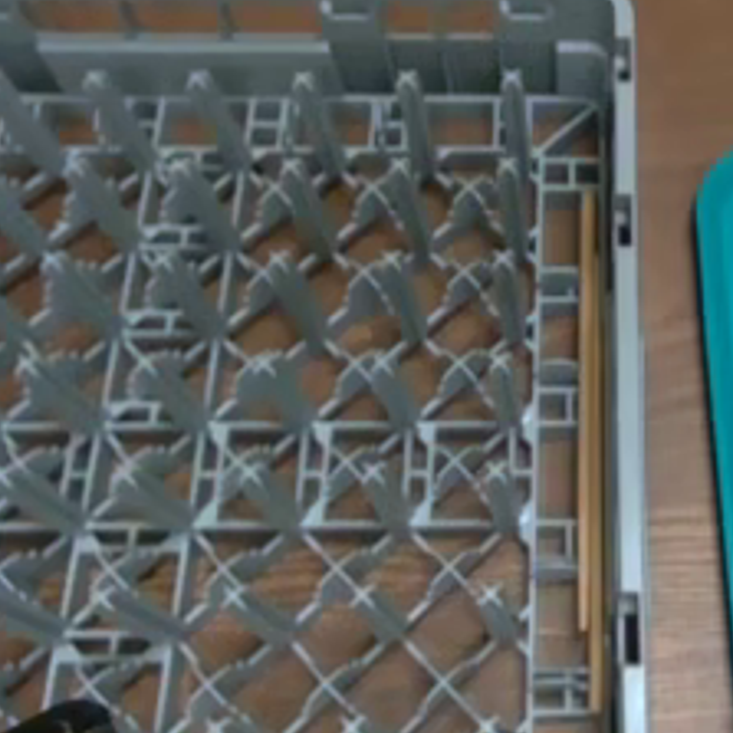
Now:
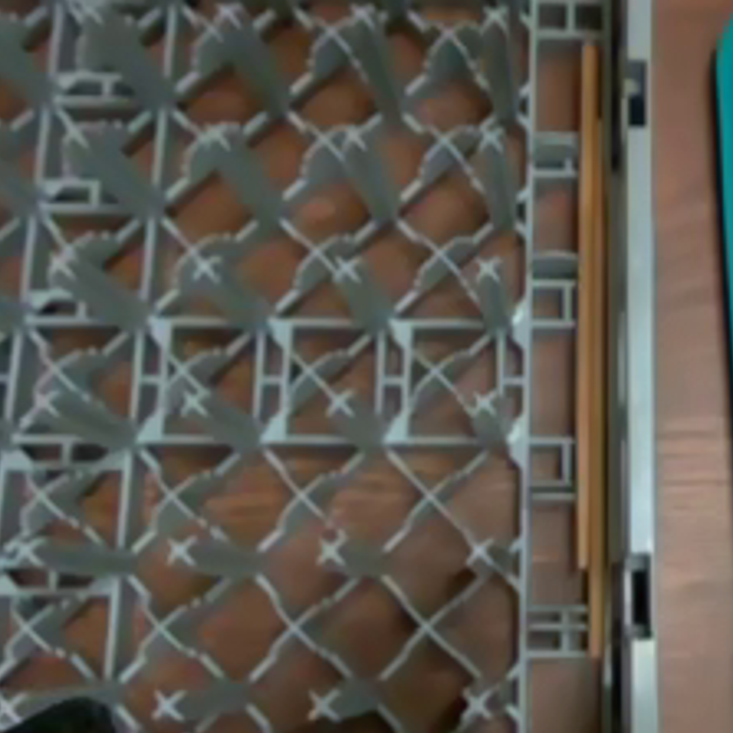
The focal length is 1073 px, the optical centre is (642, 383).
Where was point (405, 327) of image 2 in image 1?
[430, 427]
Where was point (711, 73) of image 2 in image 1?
[691, 221]
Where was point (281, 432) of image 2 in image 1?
[319, 518]
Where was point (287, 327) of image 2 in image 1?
[328, 428]
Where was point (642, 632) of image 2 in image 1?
[633, 661]
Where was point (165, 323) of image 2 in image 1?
[223, 427]
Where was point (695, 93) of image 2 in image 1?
[677, 237]
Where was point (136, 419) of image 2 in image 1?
[194, 507]
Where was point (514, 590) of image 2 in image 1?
[523, 654]
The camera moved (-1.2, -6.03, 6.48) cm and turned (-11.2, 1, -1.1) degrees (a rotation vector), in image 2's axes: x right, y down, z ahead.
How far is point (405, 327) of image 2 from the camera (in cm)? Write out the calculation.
In image 1: (430, 427)
Lens distortion: small
With the camera's turn undone = (430, 427) rotated by (11.2, -1, 1.1) degrees = (409, 211)
Disparity in y = 211 − 327 = -116 px
Pixels from centre = 211 − 383 = -172 px
Depth = (focal length × move down − pixels from centre × move ahead) ÷ disparity = (1073 × (-6.03) − (-172) × 6.48) ÷ (-116) = (-6470.19 − (-1114.56)) ÷ (-116) = -5355.63 ÷ (-116) = 46.2 cm
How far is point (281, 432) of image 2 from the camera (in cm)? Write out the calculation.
In image 1: (319, 518)
Lens distortion: small
With the camera's turn undone = (319, 518) rotated by (11.2, -1, 1.1) degrees = (300, 301)
Disparity in y = 301 − 432 = -131 px
Pixels from centre = 301 − 383 = -82 px
Depth = (focal length × move down − pixels from centre × move ahead) ÷ disparity = (1073 × (-6.03) − (-82) × 6.48) ÷ (-131) = (-6470.19 − (-531.36)) ÷ (-131) = -5938.83 ÷ (-131) = 45.3 cm
